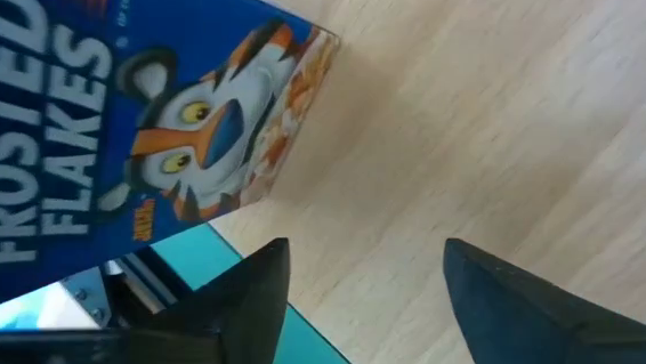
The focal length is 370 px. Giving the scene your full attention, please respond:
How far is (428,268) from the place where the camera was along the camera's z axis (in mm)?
132

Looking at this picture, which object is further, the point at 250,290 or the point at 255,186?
the point at 255,186

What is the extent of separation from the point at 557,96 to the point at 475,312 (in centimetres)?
6.8

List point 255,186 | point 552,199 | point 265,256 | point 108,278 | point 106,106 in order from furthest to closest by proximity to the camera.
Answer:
point 108,278 → point 255,186 → point 552,199 → point 265,256 → point 106,106

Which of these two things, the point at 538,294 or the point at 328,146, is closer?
the point at 538,294

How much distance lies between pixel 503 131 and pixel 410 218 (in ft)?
0.138

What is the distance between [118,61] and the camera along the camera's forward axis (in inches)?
2.47

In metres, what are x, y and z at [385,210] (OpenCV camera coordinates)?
(0.023, 0.010, 0.135)

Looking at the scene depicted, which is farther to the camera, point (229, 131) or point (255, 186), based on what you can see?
point (255, 186)

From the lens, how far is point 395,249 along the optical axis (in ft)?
0.446

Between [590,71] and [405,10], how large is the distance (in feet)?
0.187

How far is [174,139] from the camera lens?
85 millimetres

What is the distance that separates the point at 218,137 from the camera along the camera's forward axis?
98 mm

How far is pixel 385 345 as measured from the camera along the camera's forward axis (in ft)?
0.478

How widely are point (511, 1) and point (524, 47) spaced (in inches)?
0.54

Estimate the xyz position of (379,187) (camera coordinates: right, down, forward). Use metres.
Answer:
(0.021, 0.002, 0.134)

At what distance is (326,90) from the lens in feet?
0.440

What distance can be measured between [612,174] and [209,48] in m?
0.114

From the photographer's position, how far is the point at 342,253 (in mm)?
145

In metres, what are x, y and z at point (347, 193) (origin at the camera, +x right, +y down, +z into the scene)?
(0.009, 0.004, 0.139)

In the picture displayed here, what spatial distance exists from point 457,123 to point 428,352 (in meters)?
0.087

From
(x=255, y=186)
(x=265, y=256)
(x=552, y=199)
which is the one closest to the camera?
(x=265, y=256)

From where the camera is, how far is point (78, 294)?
0.828 ft
